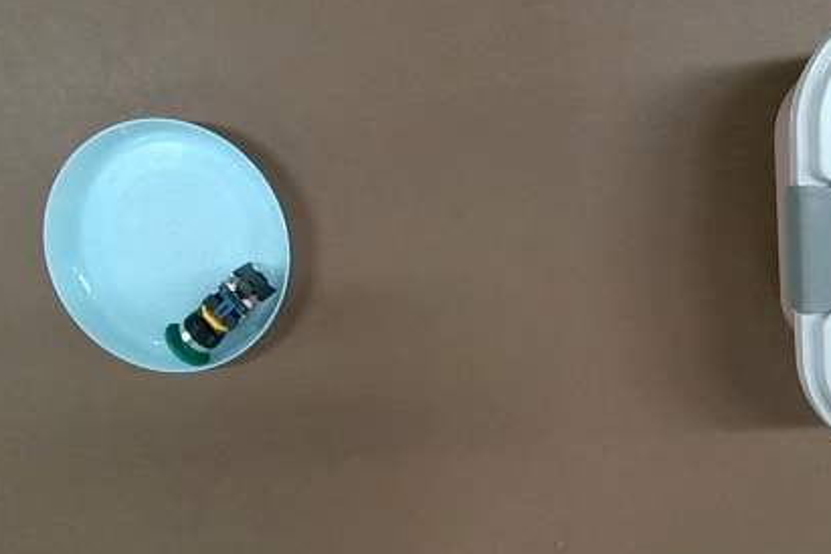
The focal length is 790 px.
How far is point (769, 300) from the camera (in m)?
0.549
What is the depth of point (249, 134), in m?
0.558
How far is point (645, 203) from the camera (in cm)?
54.3
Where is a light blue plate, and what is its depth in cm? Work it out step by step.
Pixel: (160, 207)
Endpoints: (74, 153), (257, 336)
Apparent size = sqrt((257 - 74)**2 + (336 - 153)**2) = 259 px
True size ~ 18.5 cm
Distance = focal length * true size / apparent size = 790 * 18.5 / 259 = 56.4 cm
